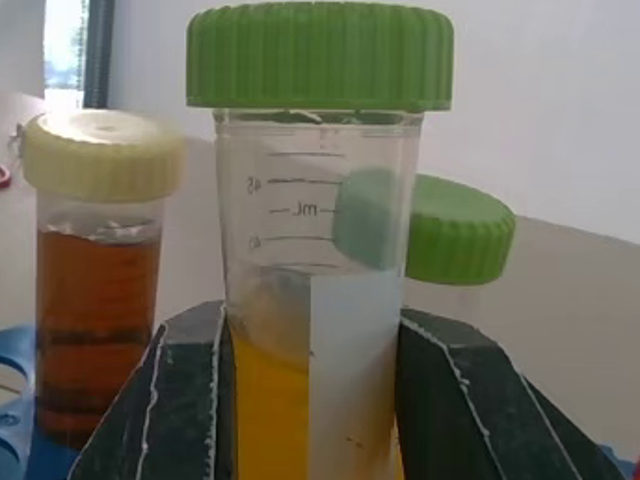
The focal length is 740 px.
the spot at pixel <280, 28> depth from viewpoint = 3.0in.
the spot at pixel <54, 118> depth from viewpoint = 6.3in.
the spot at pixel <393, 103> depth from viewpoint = 3.2in.
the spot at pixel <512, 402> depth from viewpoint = 2.9in.
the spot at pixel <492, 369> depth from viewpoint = 3.1in.
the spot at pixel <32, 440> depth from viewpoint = 6.6in.
